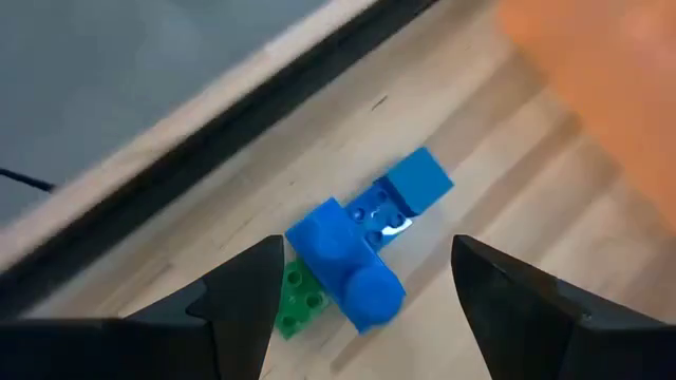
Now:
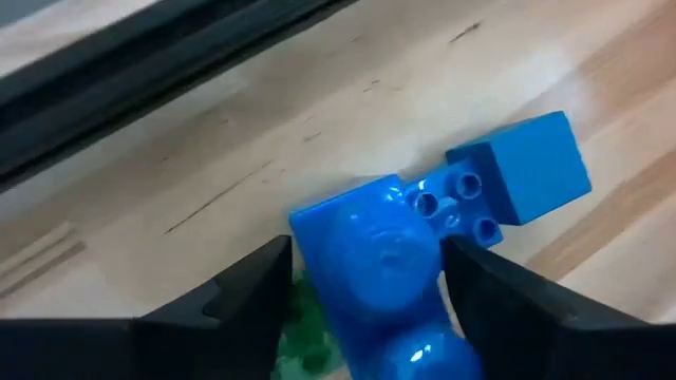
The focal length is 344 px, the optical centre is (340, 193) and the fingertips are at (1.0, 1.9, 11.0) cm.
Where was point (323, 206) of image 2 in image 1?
[301, 218]
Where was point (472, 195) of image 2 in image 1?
[384, 201]
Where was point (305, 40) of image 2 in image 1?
[282, 129]
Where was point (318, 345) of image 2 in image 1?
[313, 292]
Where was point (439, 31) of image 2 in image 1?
[362, 106]
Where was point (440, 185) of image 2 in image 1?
[365, 200]
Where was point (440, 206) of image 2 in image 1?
[367, 212]
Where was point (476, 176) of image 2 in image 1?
[384, 191]
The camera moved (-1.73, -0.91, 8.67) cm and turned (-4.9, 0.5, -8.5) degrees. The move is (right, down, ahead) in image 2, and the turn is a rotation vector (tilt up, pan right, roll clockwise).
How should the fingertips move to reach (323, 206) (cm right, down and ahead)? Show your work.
In image 1: (301, 218)
Lens distortion: small
Without the rotation = (301, 218) rotated by (4.9, -0.5, 8.5) degrees = (297, 182)
Shift in x = 297 - 323 = -26 px
Pixels from centre = 297 - 340 = -43 px
Depth = (focal length × move right - pixels from centre × move ahead) / shift = (344 × (-1.73) - (-43) × 8.67) / (-26) = (-595.12 - (-372.81)) / (-26) = -222.31 / (-26) = 8.6 cm
Right of the camera = (x - centre x) × depth / focal length = (323 - 340) × 8.6 / 344 = -0.4 cm
Down from the camera = (y - centre y) × depth / focal length = (206 - 193) × 8.6 / 344 = 0.3 cm
Offset = (right, down, depth) - fingertips = (-0.4, 0.3, 8.6) - (1.0, 1.9, 11.0) = (-1.4, -1.6, -2.4) cm
Would closing now pinch that exact spot? no
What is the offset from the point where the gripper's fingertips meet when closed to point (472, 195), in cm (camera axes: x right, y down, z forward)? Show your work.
In image 1: (384, 201)
Lens distortion: small
Without the rotation = (384, 201) rotated by (4.9, -0.5, 8.5) degrees = (382, 178)
Shift in x = 382 - 472 = -90 px
Pixels from centre = 382 - 340 = 42 px
Depth = (focal length × move right - pixels from centre × move ahead) / shift = (344 × (-1.73) - 42 × 8.67) / (-90) = (-595.12 - 364.14) / (-90) = -959.26 / (-90) = 10.7 cm
Right of the camera = (x - centre x) × depth / focal length = (472 - 340) × 10.7 / 344 = 4.1 cm
Down from the camera = (y - centre y) × depth / focal length = (195 - 193) × 10.7 / 344 = 0.1 cm
Offset = (right, down, depth) - fingertips = (4.1, 0.1, 10.7) - (1.0, 1.9, 11.0) = (3.1, -1.8, -0.3) cm
Would closing now pinch that exact spot? maybe
